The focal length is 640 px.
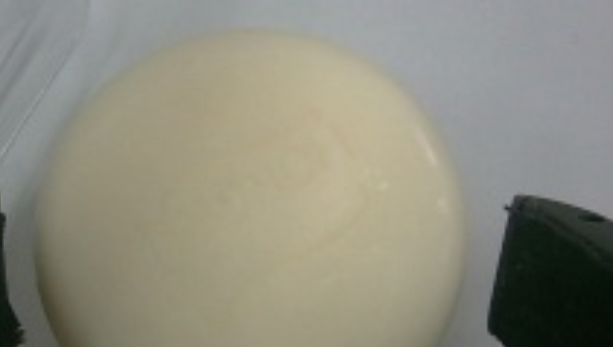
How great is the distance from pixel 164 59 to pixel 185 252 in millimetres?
31

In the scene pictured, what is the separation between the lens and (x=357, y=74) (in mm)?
100

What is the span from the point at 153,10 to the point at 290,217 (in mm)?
68

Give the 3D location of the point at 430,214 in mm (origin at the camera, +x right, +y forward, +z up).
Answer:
(17, 95, -6)

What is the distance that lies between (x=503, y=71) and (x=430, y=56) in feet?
0.052

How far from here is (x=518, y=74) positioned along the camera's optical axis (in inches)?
5.72

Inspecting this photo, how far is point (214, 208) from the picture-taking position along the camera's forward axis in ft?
0.292

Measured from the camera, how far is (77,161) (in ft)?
0.292

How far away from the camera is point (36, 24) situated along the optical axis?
0.421ft

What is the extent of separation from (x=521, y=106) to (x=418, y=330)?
7.0 centimetres

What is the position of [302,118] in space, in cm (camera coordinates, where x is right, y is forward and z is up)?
(-0.1, 9.5, 0.8)

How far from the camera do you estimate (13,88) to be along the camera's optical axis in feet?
0.406

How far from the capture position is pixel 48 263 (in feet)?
0.278

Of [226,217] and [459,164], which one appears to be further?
[459,164]

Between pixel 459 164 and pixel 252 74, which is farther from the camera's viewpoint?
pixel 459 164

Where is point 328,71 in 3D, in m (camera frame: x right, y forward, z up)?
(0.003, 0.099, 0.015)

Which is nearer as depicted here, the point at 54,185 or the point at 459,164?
the point at 54,185

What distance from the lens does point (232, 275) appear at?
0.087m

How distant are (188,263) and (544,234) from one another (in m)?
0.047

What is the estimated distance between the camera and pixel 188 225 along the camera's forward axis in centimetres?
8.8
